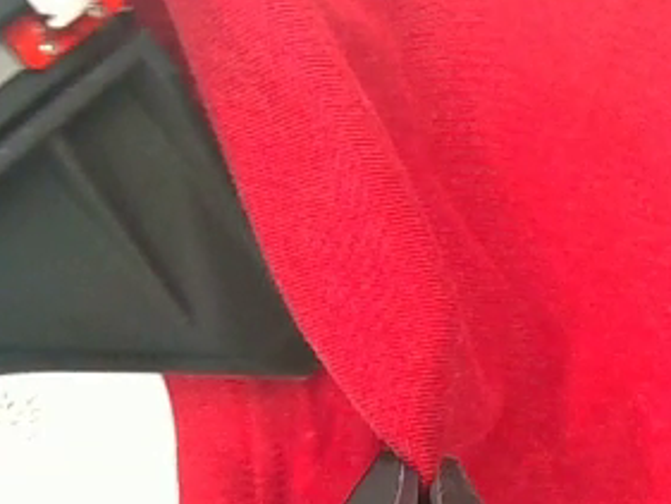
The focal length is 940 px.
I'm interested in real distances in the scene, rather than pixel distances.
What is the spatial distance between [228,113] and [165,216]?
0.093 feet

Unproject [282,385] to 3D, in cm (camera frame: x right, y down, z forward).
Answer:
(-1.2, 3.0, 21.2)

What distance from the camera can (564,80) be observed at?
0.662ft

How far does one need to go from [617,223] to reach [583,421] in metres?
0.043

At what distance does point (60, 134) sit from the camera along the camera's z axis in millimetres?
164

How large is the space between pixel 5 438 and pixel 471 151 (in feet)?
0.412

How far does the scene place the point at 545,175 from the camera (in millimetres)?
201

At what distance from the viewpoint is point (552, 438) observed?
0.196 m

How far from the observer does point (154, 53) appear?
0.169 m

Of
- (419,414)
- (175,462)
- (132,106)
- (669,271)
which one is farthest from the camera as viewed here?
(175,462)

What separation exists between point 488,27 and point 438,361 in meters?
0.086

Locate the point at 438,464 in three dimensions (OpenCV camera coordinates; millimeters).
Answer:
(15, 32, 137)

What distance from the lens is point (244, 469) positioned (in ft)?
0.696

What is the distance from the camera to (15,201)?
0.163 metres

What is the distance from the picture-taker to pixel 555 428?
0.196m

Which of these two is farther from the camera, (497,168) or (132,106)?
(497,168)

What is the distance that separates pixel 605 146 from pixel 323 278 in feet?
0.263

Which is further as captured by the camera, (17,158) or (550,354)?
(550,354)

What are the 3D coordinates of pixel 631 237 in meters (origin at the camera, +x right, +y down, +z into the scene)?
(0.064, -0.003, 0.198)

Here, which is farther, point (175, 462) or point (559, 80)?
point (175, 462)

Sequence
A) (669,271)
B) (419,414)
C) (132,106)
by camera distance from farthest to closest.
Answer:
(669,271) > (132,106) > (419,414)

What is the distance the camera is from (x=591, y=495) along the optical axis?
194 mm
